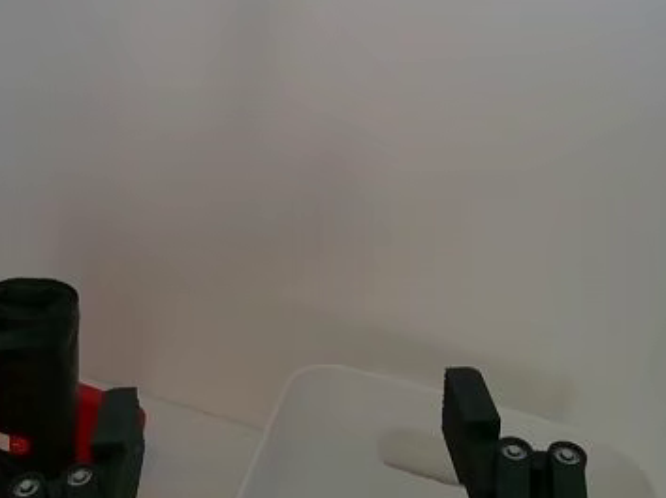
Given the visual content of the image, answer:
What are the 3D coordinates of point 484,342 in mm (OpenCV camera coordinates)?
(94, 58, 480)

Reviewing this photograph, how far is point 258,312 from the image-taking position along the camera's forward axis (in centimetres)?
50.1

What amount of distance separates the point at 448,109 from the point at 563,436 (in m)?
0.189

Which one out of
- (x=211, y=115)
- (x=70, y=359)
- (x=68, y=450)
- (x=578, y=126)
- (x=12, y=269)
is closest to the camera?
(x=70, y=359)

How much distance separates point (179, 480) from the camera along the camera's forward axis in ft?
1.596

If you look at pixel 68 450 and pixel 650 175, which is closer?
pixel 68 450

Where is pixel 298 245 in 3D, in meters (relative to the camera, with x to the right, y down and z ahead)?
(-0.023, -0.003, 0.475)

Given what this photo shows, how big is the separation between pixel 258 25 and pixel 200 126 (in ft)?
0.246

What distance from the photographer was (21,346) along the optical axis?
1.085 ft

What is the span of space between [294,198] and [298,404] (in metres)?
0.125

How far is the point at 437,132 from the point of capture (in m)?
0.427

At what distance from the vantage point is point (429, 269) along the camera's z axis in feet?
1.526

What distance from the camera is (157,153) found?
0.464 metres

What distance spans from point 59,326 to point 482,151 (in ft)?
0.811

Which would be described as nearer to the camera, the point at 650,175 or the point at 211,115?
the point at 650,175

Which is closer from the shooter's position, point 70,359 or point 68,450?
point 70,359

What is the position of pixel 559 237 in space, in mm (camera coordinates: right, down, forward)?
(131, -7, 441)

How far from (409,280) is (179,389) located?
0.192 meters

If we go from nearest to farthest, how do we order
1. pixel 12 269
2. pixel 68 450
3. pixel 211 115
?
1. pixel 68 450
2. pixel 211 115
3. pixel 12 269

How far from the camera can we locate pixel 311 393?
0.422 meters

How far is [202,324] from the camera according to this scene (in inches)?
20.23

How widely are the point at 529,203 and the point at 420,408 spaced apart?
0.433 feet

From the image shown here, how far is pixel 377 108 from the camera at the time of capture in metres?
0.427
